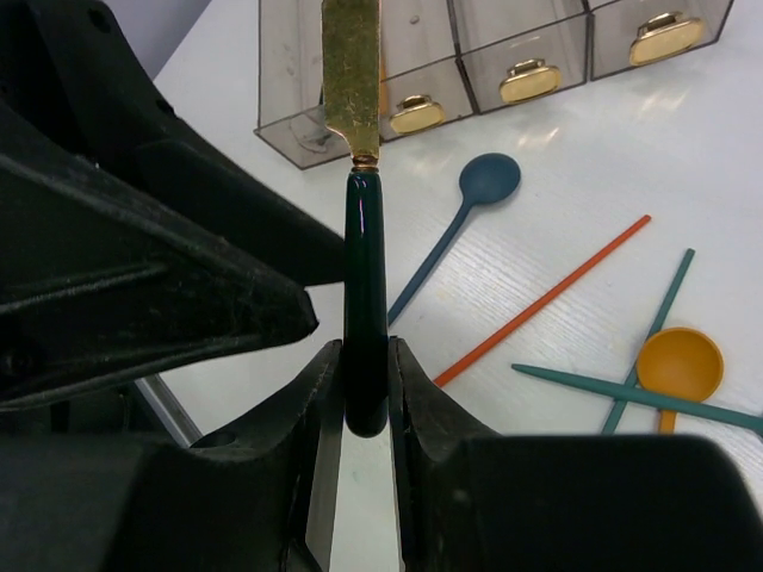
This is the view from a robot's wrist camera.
**Tell me whether the dark green knife handle located at (364,352) is left or right of the orange stick located at (541,303) in the image.**
Left

**Is the dark green knife handle located at (364,352) on the right-hand or left-hand side of the blue spoon located at (489,179) in this picture?**
Left

**Imagine sliding the blue spoon located at (489,179) to where the teal utensil located at (632,380) is: how far left/right, up/down and forward/back does it go, by the camera's axes? Measure in cm.**
7.0 centimetres to the right, 13.0 centimetres down, 6.1 centimetres back

